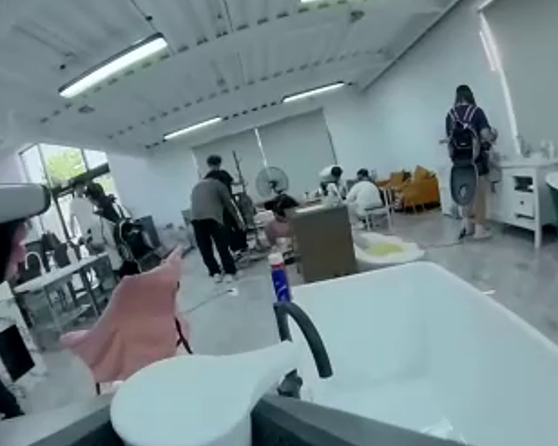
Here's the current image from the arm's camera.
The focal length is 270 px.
depth at the spot at pixel [144, 169] = 4.9 meters
the spot at pixel [15, 358] range from camera = 1.3 meters
spatial distance the spot at pixel [234, 330] to the spot at pixel [57, 164] = 5.7 meters
viewer distance to the spot at pixel [234, 330] = 2.1 meters
closer to viewer the spot at pixel [439, 240] vs the spot at pixel [316, 211] = The spot at pixel [316, 211]
distance from the spot at pixel [144, 169] to the spot at pixel [316, 211] = 4.0 meters
